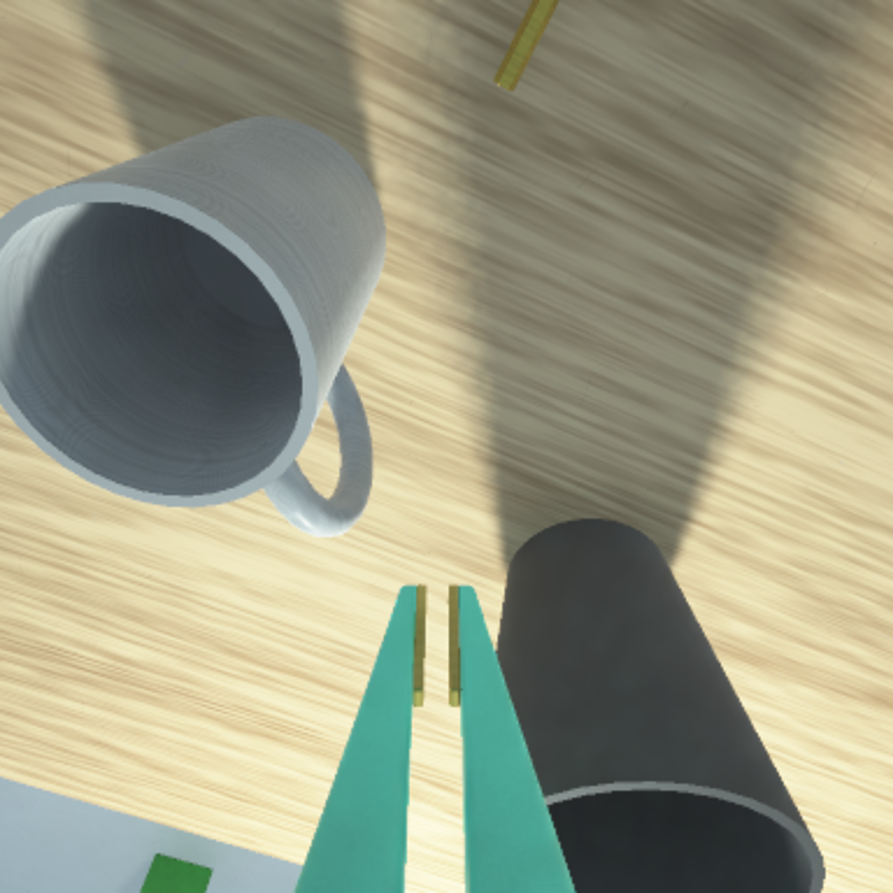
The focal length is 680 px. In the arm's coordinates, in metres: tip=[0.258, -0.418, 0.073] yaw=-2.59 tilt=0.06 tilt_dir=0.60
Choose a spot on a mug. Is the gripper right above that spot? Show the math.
Mug: at (187, 324)
Spot straight below the gripper: (459, 362)
Offset right in the image ~ -0.079 m
Offset up in the image ~ 0.022 m
Image right, in the arm's axes = (cos(yaw), sin(yaw)) = (cos(-2.59), sin(-2.59)) = (-0.852, -0.524)
Image up, in the arm's axes = (-sin(yaw), cos(yaw)) = (0.524, -0.852)
Move = offset right * image right + offset up * image up = -0.079 * (-0.852, -0.524) + 0.022 * (0.524, -0.852) = (0.079, 0.023) m
Goal = tip + move = (0.258, -0.418) + (0.079, 0.023) = (0.337, -0.395) m
Distance to move = sqrt(0.079**2 + 0.023**2) = 0.082 m
Lined up (within 0.02 m)? 0.082 >= 0.02, so no
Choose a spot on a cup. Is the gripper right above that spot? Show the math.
Cup: at (640, 724)
Spot straight below the gripper: (459, 362)
Offset right in the image ~ 0.050 m
Offset up in the image ~ -0.051 m
Image right, in the arm's axes = (cos(yaw), sin(yaw)) = (cos(-2.59), sin(-2.59)) = (-0.852, -0.524)
Image up, in the arm's axes = (-sin(yaw), cos(yaw)) = (0.524, -0.852)
Move = offset right * image right + offset up * image up = 0.050 * (-0.852, -0.524) + (-0.051) * (0.524, -0.852) = (-0.069, 0.017) m
Goal = tip + move = (0.258, -0.418) + (-0.069, 0.017) = (0.189, -0.401) m
Distance to move = sqrt((-0.069)**2 + 0.017**2) = 0.071 m
Lined up (within 0.02 m)? 0.071 >= 0.02, so no
